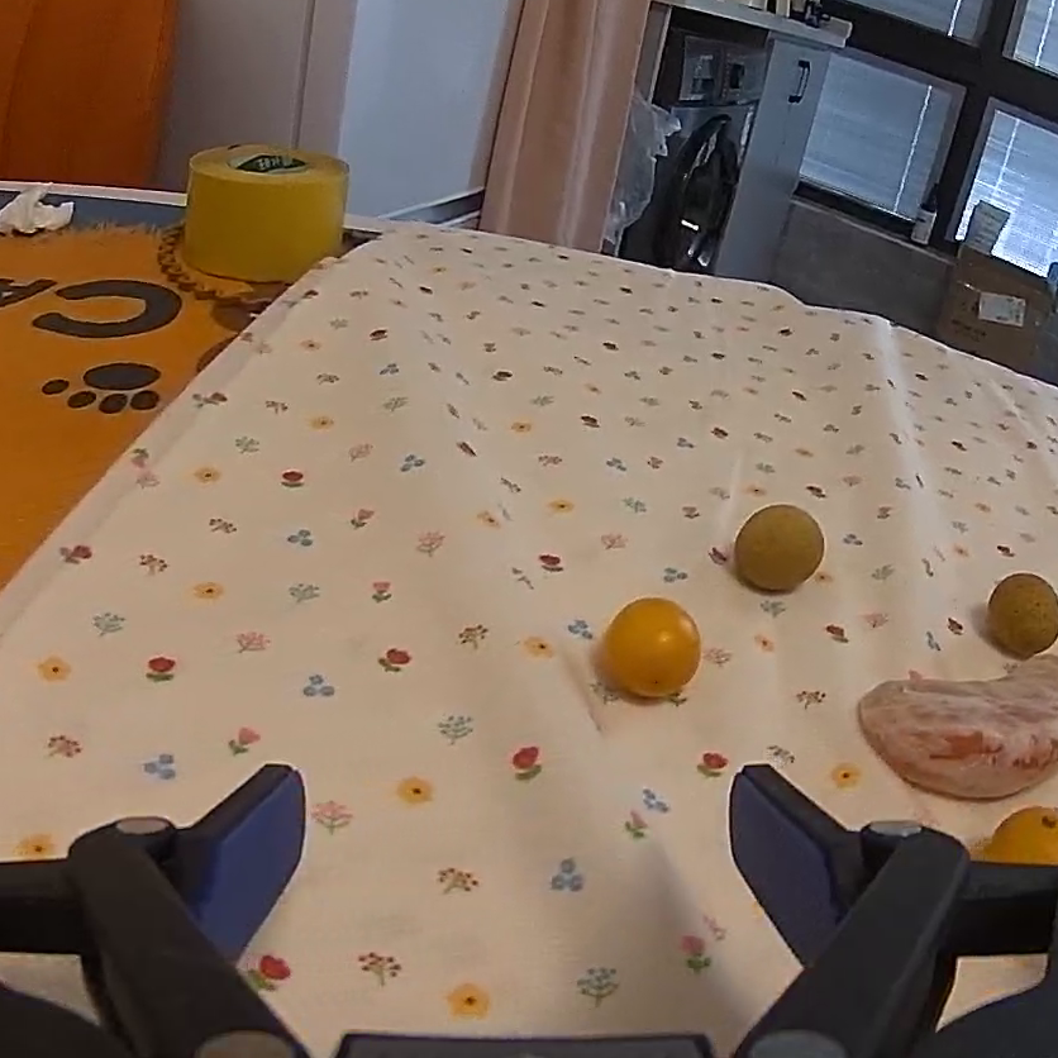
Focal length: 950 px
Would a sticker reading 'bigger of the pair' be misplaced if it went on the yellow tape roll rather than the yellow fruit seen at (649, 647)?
no
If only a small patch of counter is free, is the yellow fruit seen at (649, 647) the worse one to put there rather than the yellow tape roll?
no
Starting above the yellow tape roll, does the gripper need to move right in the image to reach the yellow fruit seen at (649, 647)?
yes
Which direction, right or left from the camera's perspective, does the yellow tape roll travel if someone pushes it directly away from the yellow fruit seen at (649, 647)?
left
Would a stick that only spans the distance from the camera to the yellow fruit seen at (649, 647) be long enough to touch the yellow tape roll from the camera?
no
